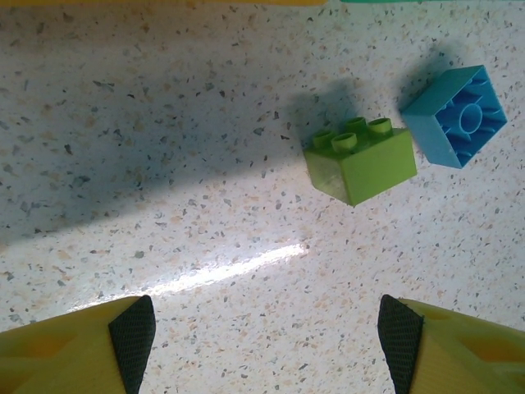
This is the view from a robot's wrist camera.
Before approaching the blue lego at (458, 114), the arm must first move 82 mm to the right and 42 mm up.
The green lego at (354, 164) is located 60 mm from the end effector's fingertips.
The fingertips would come level with the blue lego at (458, 114) after a forward move of 73 mm.
